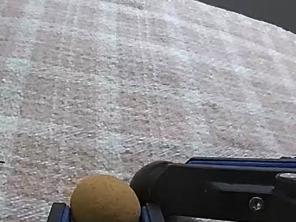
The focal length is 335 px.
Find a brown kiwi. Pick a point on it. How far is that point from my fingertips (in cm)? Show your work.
Where the fingertips would meet: at (106, 214), depth ≈ 13.1 cm
Brown kiwi: at (105, 211), depth ≈ 11.2 cm
Ahead = object depth - fingertip depth = 11.2 - 13.1 = -1.9 cm
Right of the fingertips ≈ 0.0 cm
Down from the fingertips ≈ -0.6 cm
Distance = sqrt(ahead^2 + right^2 + down^2) = sqrt((-1.9)^2 + 0.0^2 + (-0.6)^2) = 2.0 cm
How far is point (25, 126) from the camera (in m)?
0.147
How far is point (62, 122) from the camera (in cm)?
15.4
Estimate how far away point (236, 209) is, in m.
0.100
